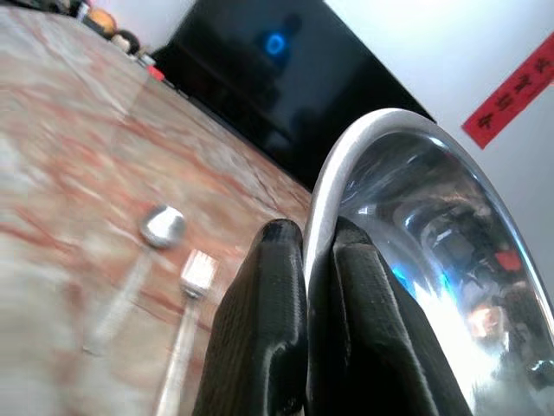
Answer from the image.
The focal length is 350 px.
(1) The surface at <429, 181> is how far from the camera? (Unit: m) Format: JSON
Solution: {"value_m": 0.159}
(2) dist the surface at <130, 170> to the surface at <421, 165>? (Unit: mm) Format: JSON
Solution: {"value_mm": 375}
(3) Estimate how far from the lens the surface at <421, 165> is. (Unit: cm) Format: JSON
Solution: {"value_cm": 15.1}
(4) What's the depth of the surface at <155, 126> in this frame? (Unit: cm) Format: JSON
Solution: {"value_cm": 62.2}
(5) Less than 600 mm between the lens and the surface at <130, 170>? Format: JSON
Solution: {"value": true}
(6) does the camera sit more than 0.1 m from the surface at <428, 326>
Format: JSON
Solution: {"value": false}
